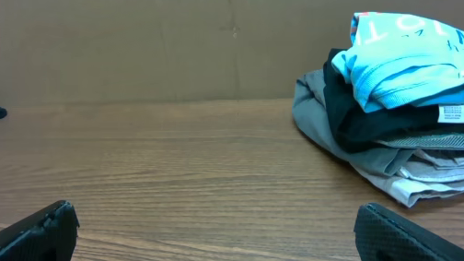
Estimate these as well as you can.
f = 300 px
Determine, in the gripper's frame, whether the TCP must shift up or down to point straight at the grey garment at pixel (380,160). down
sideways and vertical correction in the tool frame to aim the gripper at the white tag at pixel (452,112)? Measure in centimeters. 23.8cm right and 5.7cm down
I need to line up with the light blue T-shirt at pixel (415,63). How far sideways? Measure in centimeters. 21.5cm right
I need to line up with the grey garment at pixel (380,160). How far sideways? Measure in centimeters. 18.1cm right
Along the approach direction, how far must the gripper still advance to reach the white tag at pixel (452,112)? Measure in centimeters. ~20.0cm
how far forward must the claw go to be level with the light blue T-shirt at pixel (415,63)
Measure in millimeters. ~241mm
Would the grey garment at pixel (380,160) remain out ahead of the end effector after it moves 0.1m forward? yep
